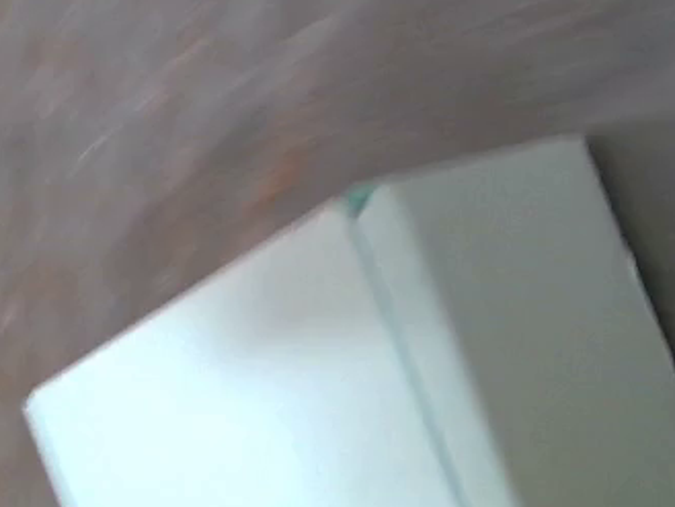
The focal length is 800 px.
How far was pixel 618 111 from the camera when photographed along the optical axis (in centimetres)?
10.6

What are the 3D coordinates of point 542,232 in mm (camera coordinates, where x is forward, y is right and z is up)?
(97, 25, 2)

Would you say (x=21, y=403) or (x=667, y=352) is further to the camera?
(x=21, y=403)

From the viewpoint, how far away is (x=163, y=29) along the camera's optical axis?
0.19m

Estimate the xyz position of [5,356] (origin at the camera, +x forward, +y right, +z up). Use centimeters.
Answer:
(35.7, -14.5, -4.5)

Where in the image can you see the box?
(394,485)

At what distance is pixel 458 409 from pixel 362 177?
0.07 metres

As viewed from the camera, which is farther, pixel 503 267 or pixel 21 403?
pixel 21 403

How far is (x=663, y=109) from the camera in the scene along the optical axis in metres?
0.10

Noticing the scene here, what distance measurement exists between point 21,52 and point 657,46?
8.45 inches

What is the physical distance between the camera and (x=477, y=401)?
0.270ft

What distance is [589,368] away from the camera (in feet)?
0.31

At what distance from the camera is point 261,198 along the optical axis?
17.7 centimetres

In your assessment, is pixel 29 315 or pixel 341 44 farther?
pixel 29 315

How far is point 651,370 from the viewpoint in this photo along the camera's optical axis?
103 millimetres

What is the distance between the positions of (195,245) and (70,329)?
0.349 ft

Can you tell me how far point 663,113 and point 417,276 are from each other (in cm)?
4.3

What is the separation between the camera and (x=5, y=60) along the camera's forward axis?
272 mm
